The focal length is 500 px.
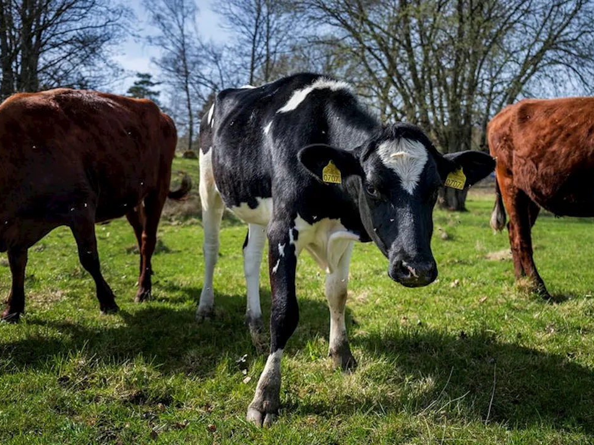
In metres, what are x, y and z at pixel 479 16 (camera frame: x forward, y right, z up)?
(17.64, 6.60, 7.45)

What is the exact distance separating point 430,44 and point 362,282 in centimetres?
1342

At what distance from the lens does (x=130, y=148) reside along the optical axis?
6348mm

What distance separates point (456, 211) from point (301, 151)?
1688 centimetres

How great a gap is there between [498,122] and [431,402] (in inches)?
214

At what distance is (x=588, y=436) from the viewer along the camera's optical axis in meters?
2.99

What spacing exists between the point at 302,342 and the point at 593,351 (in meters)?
2.64

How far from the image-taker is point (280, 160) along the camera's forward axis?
384cm

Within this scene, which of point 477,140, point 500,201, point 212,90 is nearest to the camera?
point 500,201

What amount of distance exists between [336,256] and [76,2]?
10589mm

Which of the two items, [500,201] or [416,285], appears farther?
[500,201]

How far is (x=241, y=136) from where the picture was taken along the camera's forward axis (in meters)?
4.71

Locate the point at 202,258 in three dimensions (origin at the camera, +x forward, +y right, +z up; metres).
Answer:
(9.97, -1.86, -0.70)

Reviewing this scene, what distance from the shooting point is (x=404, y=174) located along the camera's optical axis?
303cm

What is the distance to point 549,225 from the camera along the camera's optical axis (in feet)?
50.6

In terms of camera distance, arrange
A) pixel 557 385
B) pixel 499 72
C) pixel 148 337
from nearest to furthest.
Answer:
pixel 557 385
pixel 148 337
pixel 499 72

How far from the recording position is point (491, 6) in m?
18.3

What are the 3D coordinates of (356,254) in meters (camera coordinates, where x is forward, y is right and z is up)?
(10.12, 1.22, -0.65)

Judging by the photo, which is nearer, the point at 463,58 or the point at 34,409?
the point at 34,409

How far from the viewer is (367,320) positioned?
5.47m

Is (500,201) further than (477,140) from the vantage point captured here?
No

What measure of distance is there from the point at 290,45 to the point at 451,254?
15531 millimetres

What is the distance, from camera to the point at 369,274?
792 cm
